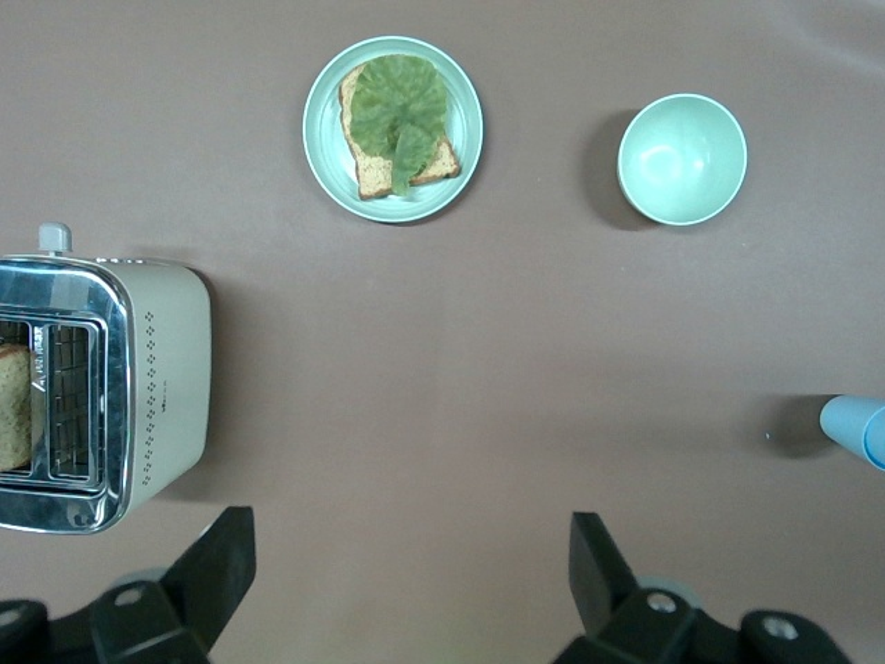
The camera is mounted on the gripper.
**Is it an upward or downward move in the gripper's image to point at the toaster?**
up

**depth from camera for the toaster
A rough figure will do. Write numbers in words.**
forty-six centimetres

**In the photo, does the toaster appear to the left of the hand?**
yes

